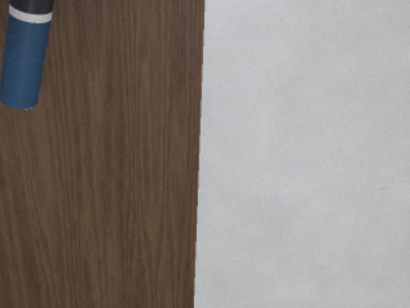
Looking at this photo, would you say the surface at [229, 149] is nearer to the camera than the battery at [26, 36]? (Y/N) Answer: N
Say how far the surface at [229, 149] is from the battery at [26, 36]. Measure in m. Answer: 0.131m
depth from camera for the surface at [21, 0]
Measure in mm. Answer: 249mm
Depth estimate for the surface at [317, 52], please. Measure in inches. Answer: 11.4in
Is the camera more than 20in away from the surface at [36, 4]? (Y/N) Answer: N
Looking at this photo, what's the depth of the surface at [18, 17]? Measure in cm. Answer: 25.3cm
